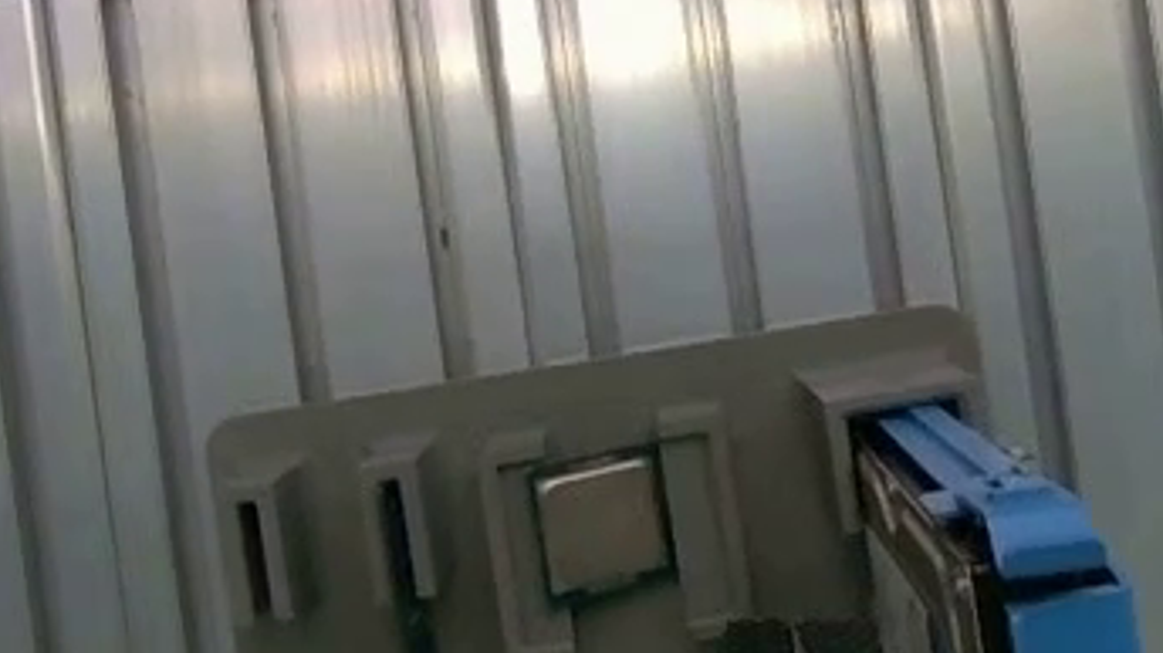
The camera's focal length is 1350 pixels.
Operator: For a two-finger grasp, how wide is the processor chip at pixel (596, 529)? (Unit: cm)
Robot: That'd be about 3.2 cm.
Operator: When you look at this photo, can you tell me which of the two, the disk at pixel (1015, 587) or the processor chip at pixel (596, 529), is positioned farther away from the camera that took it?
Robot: That would be the processor chip.
